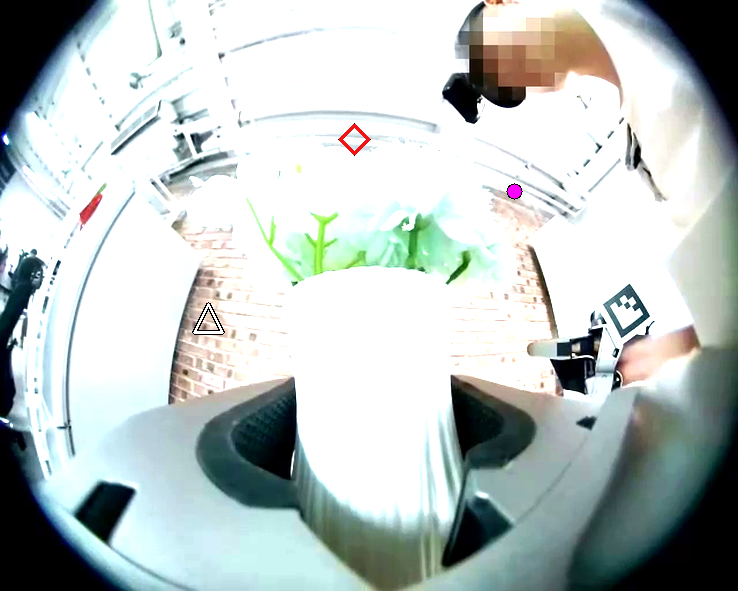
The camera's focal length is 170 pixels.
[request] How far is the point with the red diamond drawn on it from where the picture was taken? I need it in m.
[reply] around 1.023 meters
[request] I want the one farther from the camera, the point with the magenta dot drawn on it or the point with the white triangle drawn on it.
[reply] the point with the magenta dot drawn on it
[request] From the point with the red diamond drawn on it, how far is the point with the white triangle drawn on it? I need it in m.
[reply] around 1.473 meters
